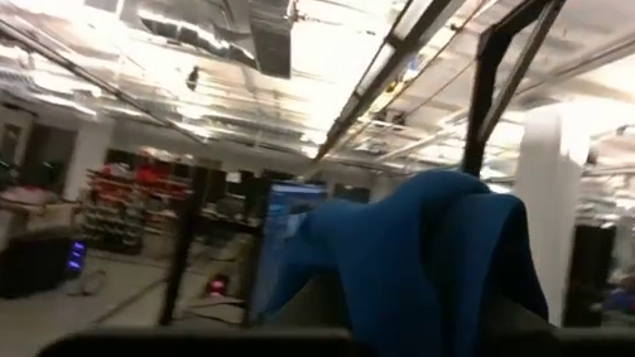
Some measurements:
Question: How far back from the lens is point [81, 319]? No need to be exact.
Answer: 3.7m

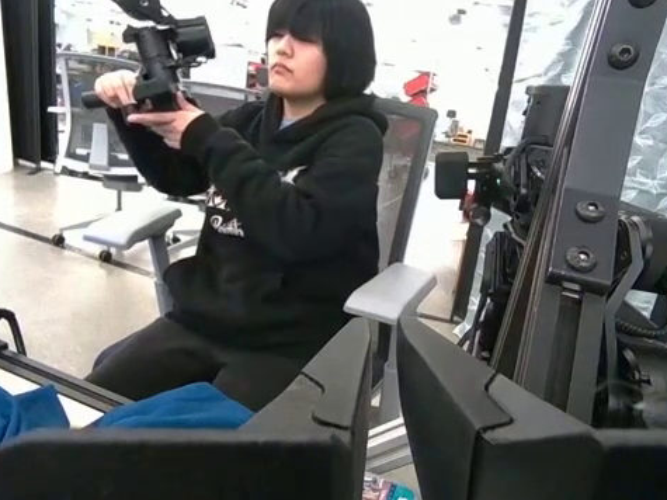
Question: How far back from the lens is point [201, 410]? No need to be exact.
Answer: 0.3m

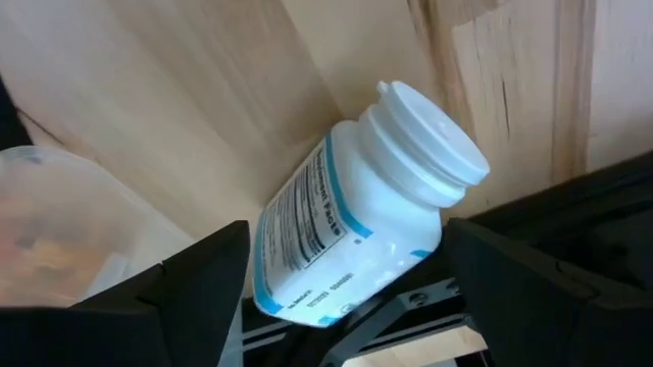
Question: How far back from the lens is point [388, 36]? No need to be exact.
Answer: 0.1m

